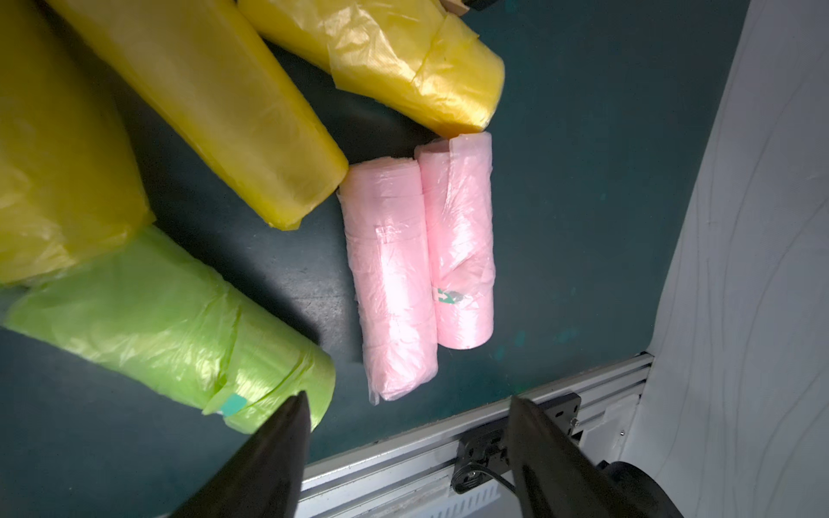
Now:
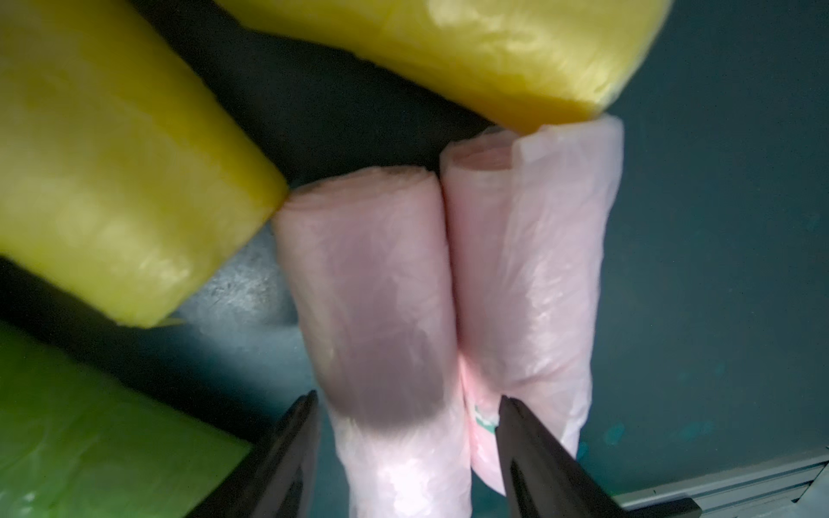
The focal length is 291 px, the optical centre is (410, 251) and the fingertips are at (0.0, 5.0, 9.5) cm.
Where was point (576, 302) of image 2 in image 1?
[481, 214]
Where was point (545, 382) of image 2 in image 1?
[471, 260]
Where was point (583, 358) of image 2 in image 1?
[488, 248]
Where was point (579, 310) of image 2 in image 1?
[483, 219]
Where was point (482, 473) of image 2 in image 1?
[443, 334]
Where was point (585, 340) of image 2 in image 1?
[488, 238]
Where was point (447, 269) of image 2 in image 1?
[423, 204]
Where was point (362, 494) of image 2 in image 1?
[385, 336]
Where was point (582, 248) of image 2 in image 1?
[480, 187]
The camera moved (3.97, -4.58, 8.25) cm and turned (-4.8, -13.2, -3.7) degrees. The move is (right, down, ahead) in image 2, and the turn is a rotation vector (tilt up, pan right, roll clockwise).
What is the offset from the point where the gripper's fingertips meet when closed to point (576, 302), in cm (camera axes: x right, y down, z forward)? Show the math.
Match in image 1: (481, 214)
Lens distortion: small
With the camera's turn undone = (481, 214) rotated by (4.8, 13.2, 3.7) degrees = (563, 192)
Parallax in y = 192 − 302 = -110 px
Pixels from centre = 192 − 251 = -59 px
Depth = (focal length × move down − pixels from centre × move ahead) / parallax = (291 × (-4.58) − (-59) × 8.25) / (-110) = (-1332.78 − (-486.75)) / (-110) = -846.03 / (-110) = 7.7 cm
Right of the camera = (x − centre x) × depth / focal length = (576 − 410) × 7.7 / 291 = 4.4 cm
Down from the camera = (y − centre y) × depth / focal length = (302 − 251) × 7.7 / 291 = 1.3 cm
From the fingertips = (right, down, depth) − fingertips = (4.4, 1.3, 7.7) − (0.0, 5.0, 9.5) = (4.4, -3.7, -1.8) cm
If I closed now, would that point be between the fingertips? no
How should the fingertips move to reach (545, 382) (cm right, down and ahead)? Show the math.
Match in image 1: (471, 260)
Lens distortion: small
With the camera's turn undone = (471, 260) rotated by (4.8, 13.2, 3.7) degrees = (546, 242)
Parallax in y = 242 − 382 = -140 px
Pixels from centre = 242 − 251 = -9 px
Depth = (focal length × move down − pixels from centre × move ahead) / parallax = (291 × (-4.58) − (-9) × 8.25) / (-140) = (-1332.78 − (-74.25)) / (-140) = -1258.53 / (-140) = 9.0 cm
Right of the camera ≈ 4.2 cm
Down from the camera ≈ 3.8 cm
From the fingertips = (right, down, depth) − fingertips = (4.2, 3.8, 9.0) − (0.0, 5.0, 9.5) = (4.2, -1.2, -0.5) cm
If I closed now, would that point be between the fingertips? maybe
